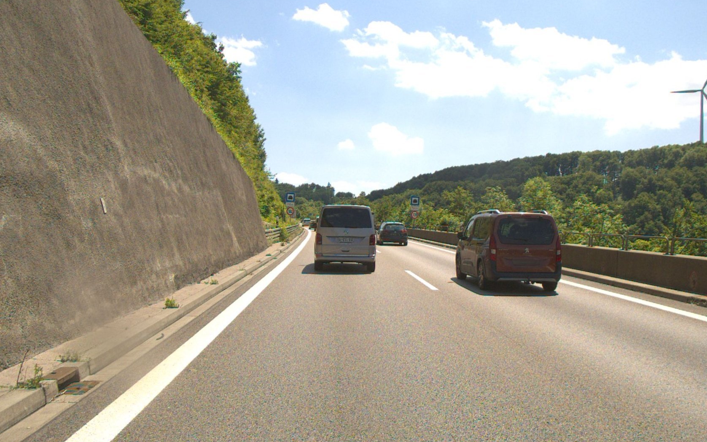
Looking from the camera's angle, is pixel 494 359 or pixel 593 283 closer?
pixel 494 359

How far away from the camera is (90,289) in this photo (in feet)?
28.1

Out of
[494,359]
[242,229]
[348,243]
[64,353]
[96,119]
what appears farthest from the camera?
[242,229]

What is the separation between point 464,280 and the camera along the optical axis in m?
18.3

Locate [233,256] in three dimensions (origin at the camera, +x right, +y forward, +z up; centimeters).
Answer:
(-360, 2050, -102)

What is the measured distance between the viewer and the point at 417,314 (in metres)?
11.1

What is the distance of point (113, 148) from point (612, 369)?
8.14 meters

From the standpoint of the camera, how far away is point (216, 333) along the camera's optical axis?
355 inches

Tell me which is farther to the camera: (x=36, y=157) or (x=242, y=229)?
(x=242, y=229)

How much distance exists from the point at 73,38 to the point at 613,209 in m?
36.4

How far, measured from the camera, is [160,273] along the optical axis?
12.0 metres

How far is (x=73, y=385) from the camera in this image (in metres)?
6.21

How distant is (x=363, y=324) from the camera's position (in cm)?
999

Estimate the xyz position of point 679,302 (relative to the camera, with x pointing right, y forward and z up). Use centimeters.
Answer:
(650, 1360, -154)

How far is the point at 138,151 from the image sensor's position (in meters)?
12.6

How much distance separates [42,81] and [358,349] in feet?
17.1

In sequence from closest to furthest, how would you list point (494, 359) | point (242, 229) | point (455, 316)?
point (494, 359)
point (455, 316)
point (242, 229)

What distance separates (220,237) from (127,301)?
9444mm

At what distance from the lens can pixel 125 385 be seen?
20.4 ft

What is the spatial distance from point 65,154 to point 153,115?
580 centimetres

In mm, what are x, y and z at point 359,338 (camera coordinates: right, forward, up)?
(75, 8830, -1446)

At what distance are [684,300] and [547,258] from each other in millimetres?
2798

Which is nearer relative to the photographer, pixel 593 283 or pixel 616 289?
pixel 616 289
